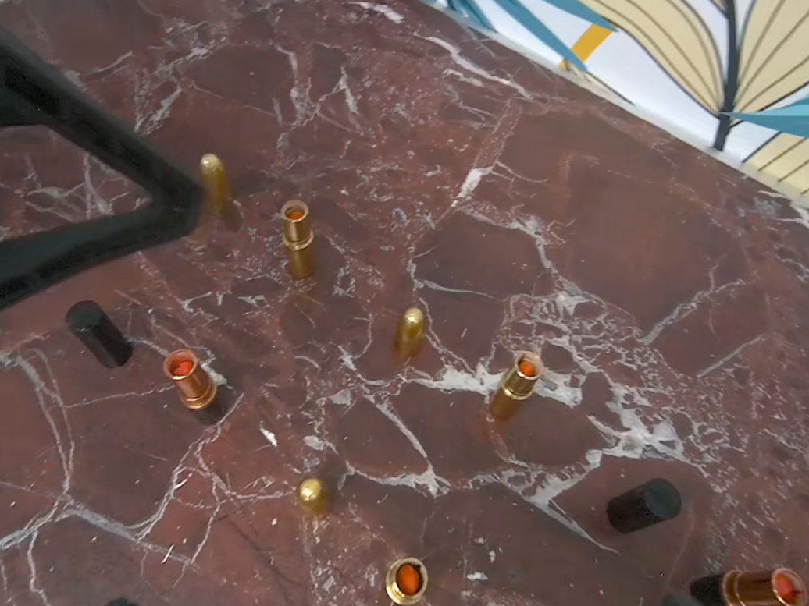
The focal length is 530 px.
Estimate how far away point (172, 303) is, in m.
0.361
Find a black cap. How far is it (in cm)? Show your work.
Location: (98, 332)
Edge pixels: (73, 305), (126, 363)
Apparent size = sqrt((126 - 73)**2 + (363 - 305)**2) = 79 px
Physical size ~ 4.7 cm
Distance = focal length * physical size / apparent size = 530 * 4.7 / 79 = 31.5 cm
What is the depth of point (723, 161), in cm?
49.7
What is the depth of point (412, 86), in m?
0.478
